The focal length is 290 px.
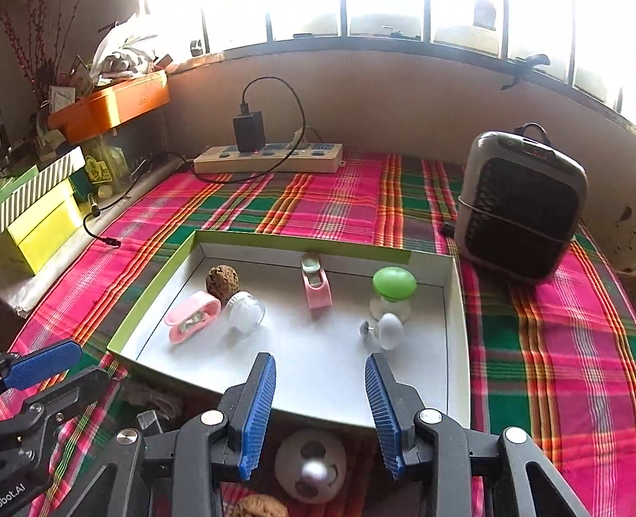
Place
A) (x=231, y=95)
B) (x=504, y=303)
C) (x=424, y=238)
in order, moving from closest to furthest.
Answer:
(x=504, y=303) < (x=424, y=238) < (x=231, y=95)

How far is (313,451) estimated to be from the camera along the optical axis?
5.12 inches

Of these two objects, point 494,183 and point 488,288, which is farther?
point 488,288

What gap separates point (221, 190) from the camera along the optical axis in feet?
1.394

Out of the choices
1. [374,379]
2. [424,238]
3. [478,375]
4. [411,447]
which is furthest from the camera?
[424,238]

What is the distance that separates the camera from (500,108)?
1.283 feet

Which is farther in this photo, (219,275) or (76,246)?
(76,246)

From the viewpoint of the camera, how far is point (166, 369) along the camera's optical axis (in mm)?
193

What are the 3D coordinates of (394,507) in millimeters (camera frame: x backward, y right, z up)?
(-118, 44, -140)

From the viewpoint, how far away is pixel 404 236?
0.310 m

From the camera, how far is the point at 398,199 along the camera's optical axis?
0.376m

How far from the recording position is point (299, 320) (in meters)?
0.226

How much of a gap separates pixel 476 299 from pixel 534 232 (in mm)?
82

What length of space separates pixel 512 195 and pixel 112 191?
25.44 inches

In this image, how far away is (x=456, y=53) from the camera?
0.360 m

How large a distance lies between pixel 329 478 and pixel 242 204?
33.6 cm

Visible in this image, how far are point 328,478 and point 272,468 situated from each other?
4.1 centimetres

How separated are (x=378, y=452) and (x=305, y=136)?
520 millimetres

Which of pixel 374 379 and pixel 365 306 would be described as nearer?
pixel 374 379

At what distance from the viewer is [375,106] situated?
0.466 metres

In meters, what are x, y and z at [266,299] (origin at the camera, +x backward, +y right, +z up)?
(-0.245, -0.044, -0.035)

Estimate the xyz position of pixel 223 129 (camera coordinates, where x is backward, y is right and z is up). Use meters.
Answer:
(-0.551, -0.196, 0.274)

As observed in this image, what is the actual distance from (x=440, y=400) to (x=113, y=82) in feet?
2.054
